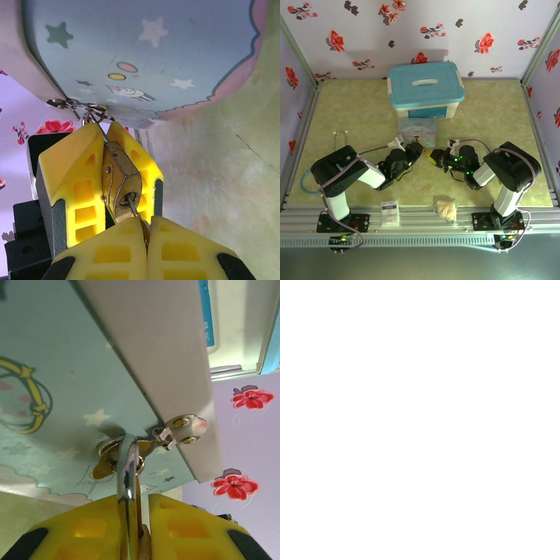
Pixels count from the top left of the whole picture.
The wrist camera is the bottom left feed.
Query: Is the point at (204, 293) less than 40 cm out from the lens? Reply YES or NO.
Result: YES
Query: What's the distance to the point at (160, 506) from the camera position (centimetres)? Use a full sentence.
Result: In camera coordinates, the point at (160, 506) has a depth of 7.8 cm.
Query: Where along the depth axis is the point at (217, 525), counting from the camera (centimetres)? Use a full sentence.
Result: The camera is separated from the point at (217, 525) by 6.7 cm.
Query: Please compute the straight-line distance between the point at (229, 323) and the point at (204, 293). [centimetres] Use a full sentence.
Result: Going straight from the point at (229, 323) to the point at (204, 293) covers 4.5 cm.
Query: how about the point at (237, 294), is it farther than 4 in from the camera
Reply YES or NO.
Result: YES
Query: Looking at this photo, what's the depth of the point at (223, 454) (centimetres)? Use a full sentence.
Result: The point at (223, 454) sits 68.5 cm from the camera.
